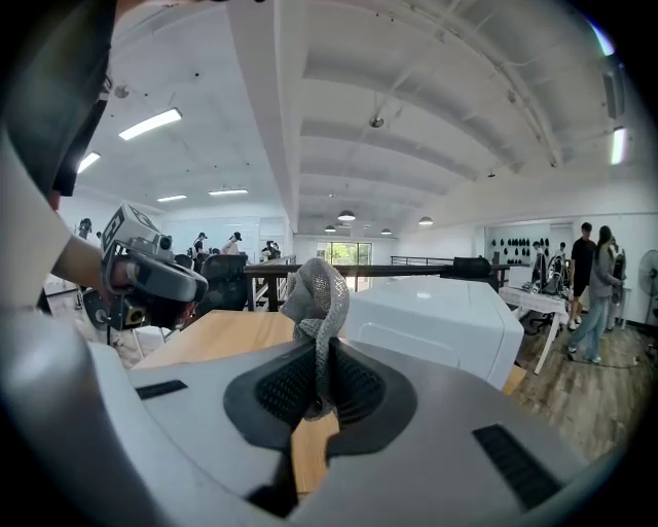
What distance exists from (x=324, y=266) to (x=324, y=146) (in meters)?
4.186

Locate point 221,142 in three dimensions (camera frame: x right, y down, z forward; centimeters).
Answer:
(-255.4, -282.6, 272.2)

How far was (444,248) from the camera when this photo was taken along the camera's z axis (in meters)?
5.190

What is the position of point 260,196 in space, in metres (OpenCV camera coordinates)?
(-2.388, -2.280, 4.967)

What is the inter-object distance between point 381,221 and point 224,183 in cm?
644.9

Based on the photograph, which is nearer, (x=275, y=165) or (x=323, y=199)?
(x=275, y=165)

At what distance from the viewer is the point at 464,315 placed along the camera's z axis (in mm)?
181

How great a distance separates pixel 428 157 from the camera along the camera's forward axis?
3266mm

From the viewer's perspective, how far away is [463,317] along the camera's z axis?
0.573 feet

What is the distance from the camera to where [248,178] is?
4.535 metres

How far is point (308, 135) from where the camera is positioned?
9.552 ft

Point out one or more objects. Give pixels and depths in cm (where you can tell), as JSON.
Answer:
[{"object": "microwave", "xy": [438, 322], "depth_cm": 19.1}, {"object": "small grey mesh cloth", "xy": [317, 297]}]

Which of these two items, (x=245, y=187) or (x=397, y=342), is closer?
(x=397, y=342)

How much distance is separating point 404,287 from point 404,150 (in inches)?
170.00

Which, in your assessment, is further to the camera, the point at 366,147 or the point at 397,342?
the point at 366,147

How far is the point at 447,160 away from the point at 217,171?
6.833 m

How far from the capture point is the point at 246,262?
102.5 centimetres

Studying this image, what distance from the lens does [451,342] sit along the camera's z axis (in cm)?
17.3
